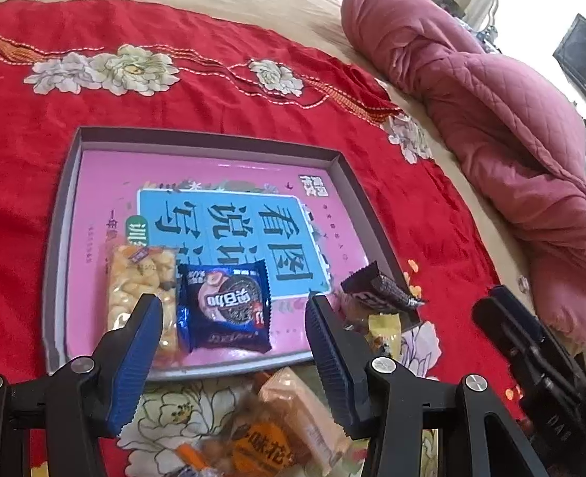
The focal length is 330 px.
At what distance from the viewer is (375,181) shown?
41.9cm

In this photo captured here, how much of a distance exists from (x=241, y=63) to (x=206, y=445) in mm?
498

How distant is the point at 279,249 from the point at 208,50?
0.353 meters

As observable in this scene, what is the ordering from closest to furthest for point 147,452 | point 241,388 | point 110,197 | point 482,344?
point 147,452
point 241,388
point 110,197
point 482,344

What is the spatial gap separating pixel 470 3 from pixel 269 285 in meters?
3.914

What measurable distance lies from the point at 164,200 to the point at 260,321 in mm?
139

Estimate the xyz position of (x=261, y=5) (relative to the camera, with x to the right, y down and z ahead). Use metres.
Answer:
(-0.060, -0.618, 0.706)

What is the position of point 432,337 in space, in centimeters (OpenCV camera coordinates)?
(15.3, 10.6, 31.6)

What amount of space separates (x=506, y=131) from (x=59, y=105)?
84.6 centimetres

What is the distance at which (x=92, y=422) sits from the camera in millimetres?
56

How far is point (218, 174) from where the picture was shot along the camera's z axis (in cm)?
32.1

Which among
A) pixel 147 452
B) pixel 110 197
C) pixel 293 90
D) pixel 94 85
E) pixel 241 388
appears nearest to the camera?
pixel 147 452

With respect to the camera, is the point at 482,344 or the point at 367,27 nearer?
the point at 482,344

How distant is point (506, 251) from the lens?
1.804 ft

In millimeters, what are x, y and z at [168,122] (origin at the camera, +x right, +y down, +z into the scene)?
(-138, -131, 330)

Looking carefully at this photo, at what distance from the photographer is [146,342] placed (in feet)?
0.304

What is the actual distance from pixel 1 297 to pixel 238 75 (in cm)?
41.6

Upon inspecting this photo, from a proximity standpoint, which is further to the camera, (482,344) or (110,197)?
(482,344)

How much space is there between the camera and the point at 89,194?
239 millimetres

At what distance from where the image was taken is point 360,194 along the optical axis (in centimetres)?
36.3

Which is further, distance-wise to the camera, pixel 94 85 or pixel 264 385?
pixel 94 85

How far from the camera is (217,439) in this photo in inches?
7.17

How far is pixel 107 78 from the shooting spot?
0.324m
